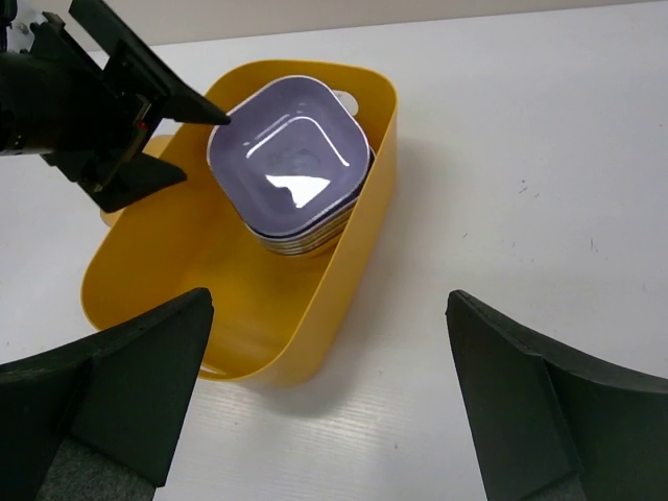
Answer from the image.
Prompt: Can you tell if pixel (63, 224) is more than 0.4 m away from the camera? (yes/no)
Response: Yes

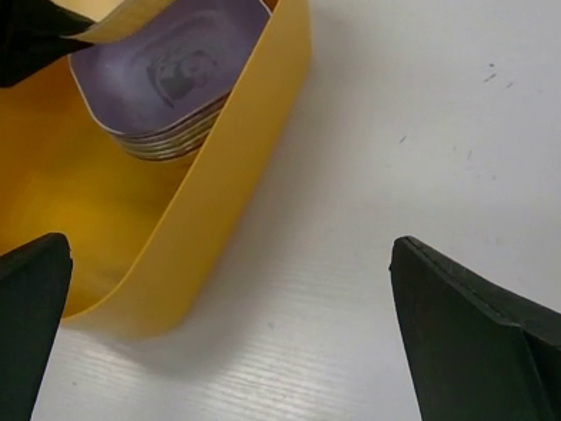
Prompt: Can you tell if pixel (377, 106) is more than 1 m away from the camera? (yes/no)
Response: No

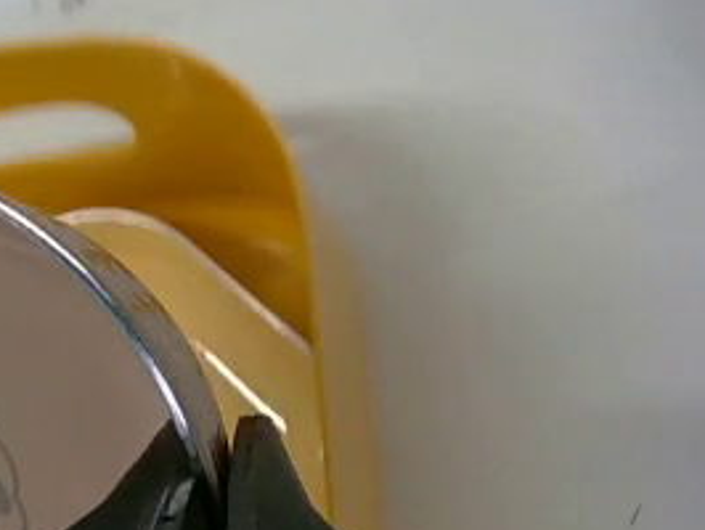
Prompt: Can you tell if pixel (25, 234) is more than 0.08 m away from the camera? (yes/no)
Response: Yes

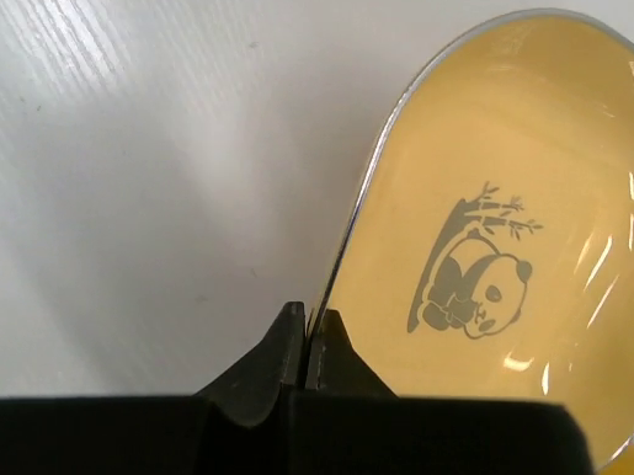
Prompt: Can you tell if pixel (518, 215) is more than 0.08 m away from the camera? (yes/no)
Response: Yes

